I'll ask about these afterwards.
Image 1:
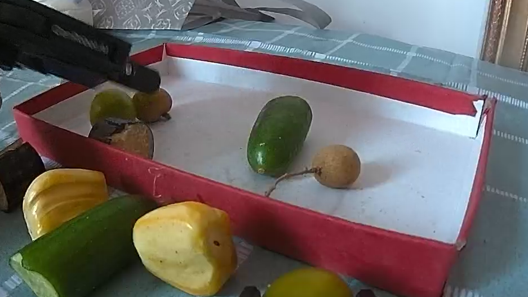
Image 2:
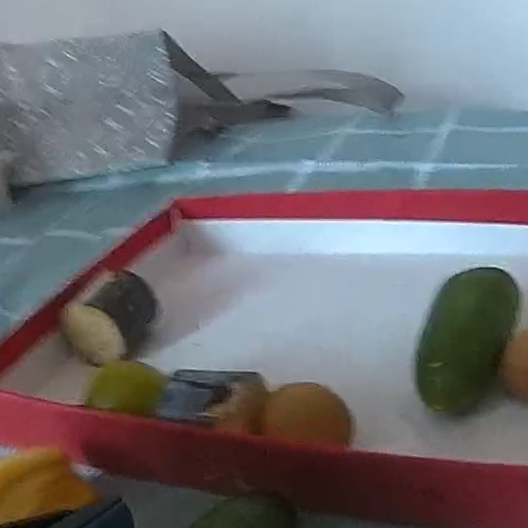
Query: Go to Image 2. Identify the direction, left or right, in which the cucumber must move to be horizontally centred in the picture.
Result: Left.
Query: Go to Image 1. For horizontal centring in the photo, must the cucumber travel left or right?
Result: Right.
